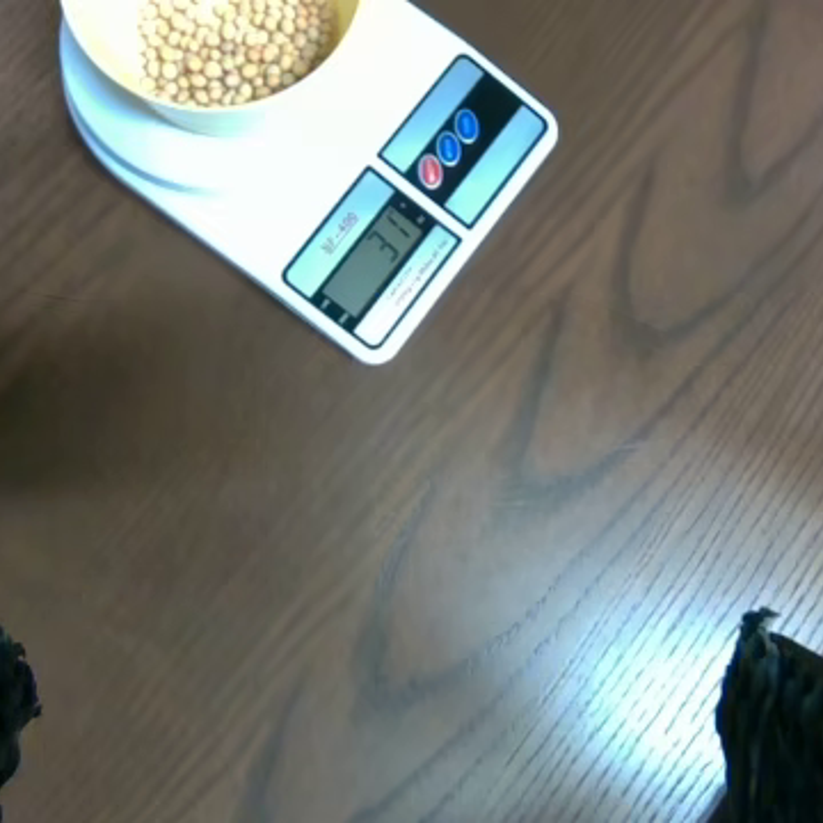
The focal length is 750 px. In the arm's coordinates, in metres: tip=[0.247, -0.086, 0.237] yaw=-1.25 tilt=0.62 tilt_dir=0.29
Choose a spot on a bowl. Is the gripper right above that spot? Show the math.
Bowl: pixel (204, 122)
Spot straight below the gripper: (367, 577)
Error right in the image ~ -0.067 m
Error up in the image ~ 0.179 m
Image right, in the arm's axes = (cos(yaw), sin(yaw)) = (cos(-1.25), sin(-1.25)) = (0.315, -0.949)
Image up, in the arm's axes = (-sin(yaw), cos(yaw)) = (0.949, 0.315)
Move = error right * image right + error up * image up = -0.067 * (0.315, -0.949) + 0.179 * (0.949, 0.315) = (0.149, 0.120) m
Target = tip + move = (0.247, -0.086) + (0.149, 0.120) = (0.396, 0.034) m
Length of the move = sqrt(0.149**2 + 0.120**2) = 0.191 m
Lined up (within 0.02 m)? 0.191 >= 0.02, so no
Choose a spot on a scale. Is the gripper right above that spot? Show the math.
Scale: pixel (346, 202)
Spot straight below the gripper: (367, 577)
Error right in the image ~ -0.012 m
Error up in the image ~ 0.169 m
Image right, in the arm's axes = (cos(yaw), sin(yaw)) = (cos(-1.25), sin(-1.25)) = (0.315, -0.949)
Image up, in the arm's axes = (-sin(yaw), cos(yaw)) = (0.949, 0.315)
Move = error right * image right + error up * image up = -0.012 * (0.315, -0.949) + 0.169 * (0.949, 0.315) = (0.157, 0.065) m
Target = tip + move = (0.247, -0.086) + (0.157, 0.065) = (0.404, -0.021) m
Length of the move = sqrt(0.157**2 + 0.065**2) = 0.170 m
Lined up (within 0.02 m)? 0.170 >= 0.02, so no
